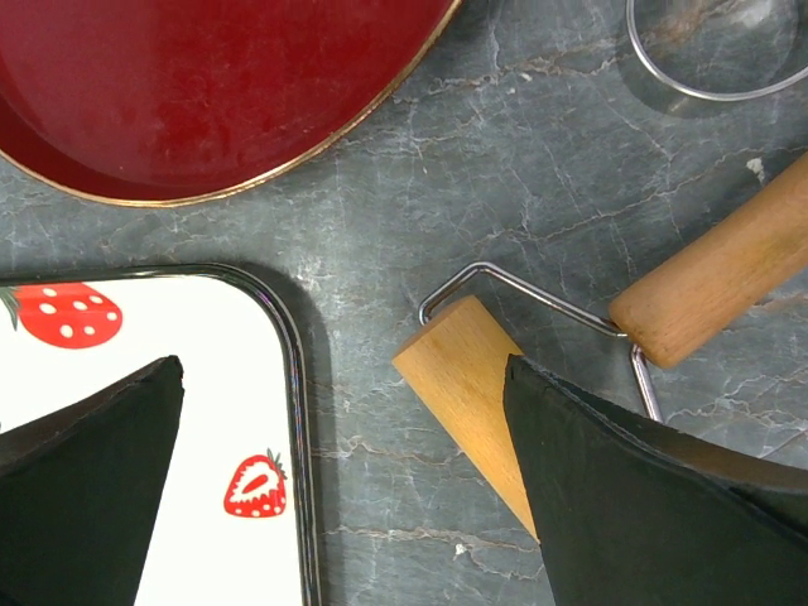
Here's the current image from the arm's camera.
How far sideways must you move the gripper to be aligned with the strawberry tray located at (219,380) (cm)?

left 5.9

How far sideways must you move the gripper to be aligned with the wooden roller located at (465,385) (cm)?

right 4.2

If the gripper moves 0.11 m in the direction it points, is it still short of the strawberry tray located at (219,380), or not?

no

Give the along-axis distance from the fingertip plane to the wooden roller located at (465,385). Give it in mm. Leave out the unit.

16

